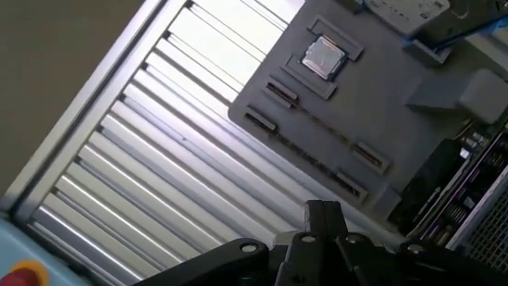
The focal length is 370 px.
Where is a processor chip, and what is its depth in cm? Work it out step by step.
Location: (324, 58)
Opposite edges: (309, 46), (338, 68)
Size in the image = sqrt((338 - 309)**2 + (68 - 46)**2) = 36 px
Physical size ~ 3.5 cm
Distance from the camera = focal length * physical size / size in the image = 370 * 3.5 / 36 = 36.0 cm
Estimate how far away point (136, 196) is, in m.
0.38
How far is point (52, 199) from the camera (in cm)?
37.5
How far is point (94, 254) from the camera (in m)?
0.38
